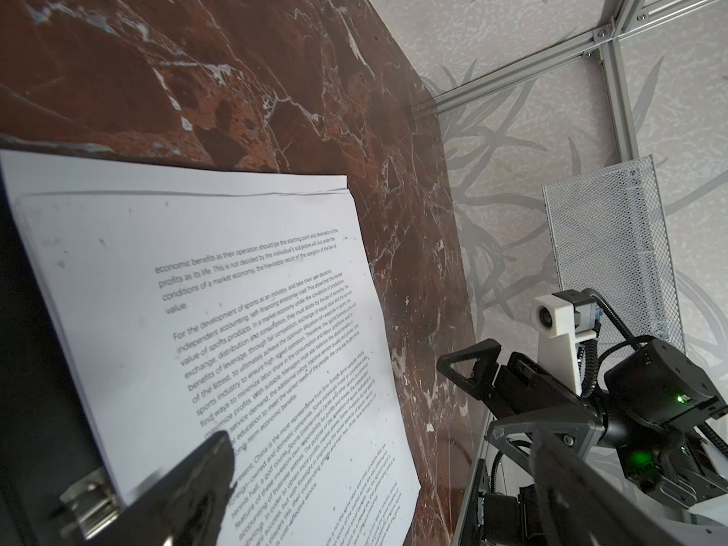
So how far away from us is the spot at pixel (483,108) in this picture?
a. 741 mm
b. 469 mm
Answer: a. 741 mm
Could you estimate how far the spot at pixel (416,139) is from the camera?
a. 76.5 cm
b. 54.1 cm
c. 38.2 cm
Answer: b. 54.1 cm
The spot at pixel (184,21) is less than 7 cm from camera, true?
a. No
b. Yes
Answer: a. No
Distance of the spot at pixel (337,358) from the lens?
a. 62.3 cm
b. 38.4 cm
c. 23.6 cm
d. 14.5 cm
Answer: c. 23.6 cm
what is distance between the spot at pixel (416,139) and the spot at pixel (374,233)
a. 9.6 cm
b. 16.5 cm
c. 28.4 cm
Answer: c. 28.4 cm
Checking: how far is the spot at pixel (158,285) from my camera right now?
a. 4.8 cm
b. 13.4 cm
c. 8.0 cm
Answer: b. 13.4 cm
